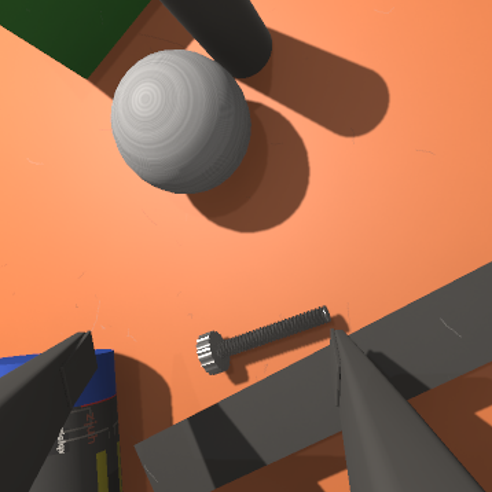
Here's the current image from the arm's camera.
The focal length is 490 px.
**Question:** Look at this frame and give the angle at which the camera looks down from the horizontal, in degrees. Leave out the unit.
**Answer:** 68

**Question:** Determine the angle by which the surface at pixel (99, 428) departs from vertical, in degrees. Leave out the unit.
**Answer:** 4

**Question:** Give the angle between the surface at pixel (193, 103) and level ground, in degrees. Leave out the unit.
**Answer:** 36

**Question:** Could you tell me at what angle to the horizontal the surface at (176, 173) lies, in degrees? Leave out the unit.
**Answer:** 62

